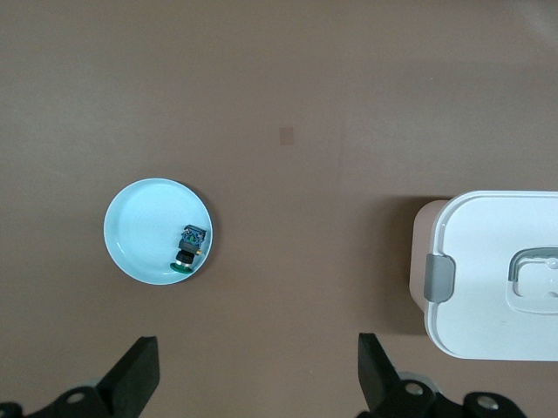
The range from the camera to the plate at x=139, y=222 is 58.4 centimetres.
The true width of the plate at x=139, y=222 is 18.3 centimetres.
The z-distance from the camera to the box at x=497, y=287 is 45.6 centimetres.
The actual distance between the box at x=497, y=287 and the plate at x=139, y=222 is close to 56.1 centimetres.
